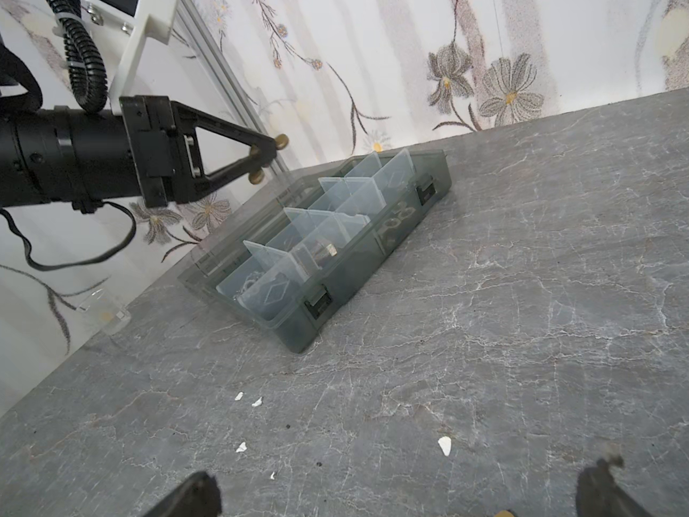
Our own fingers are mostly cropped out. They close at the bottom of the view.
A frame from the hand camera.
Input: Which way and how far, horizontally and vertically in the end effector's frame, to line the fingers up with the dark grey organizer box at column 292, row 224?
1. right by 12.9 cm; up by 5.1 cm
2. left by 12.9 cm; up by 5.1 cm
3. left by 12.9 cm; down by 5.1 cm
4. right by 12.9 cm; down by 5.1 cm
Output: 3
